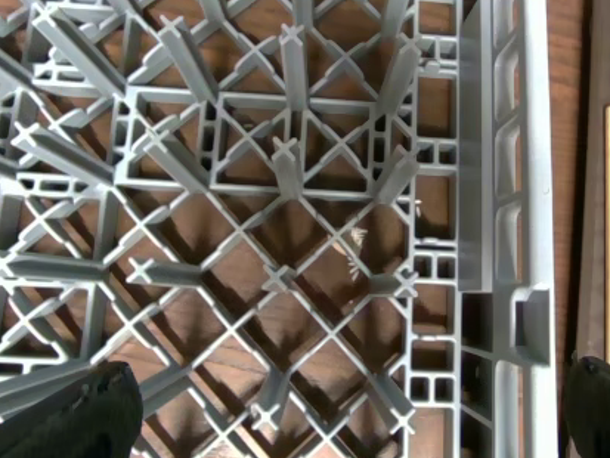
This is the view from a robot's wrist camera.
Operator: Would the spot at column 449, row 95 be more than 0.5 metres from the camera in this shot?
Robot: No
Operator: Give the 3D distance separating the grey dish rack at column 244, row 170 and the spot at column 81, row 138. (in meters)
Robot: 0.099
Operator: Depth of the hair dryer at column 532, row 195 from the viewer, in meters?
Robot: Not visible
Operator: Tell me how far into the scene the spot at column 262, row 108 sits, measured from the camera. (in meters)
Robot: 0.290
